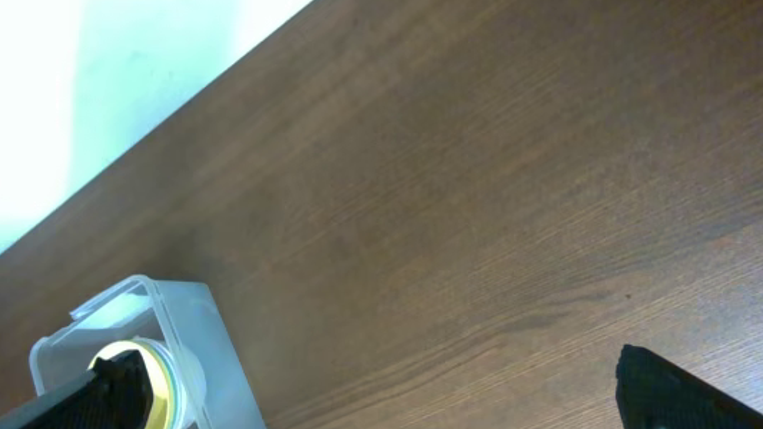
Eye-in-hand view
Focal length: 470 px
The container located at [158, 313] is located 402 mm from the end effector's fingertips.
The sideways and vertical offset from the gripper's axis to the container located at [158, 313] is 204 mm to the left and 203 mm down.
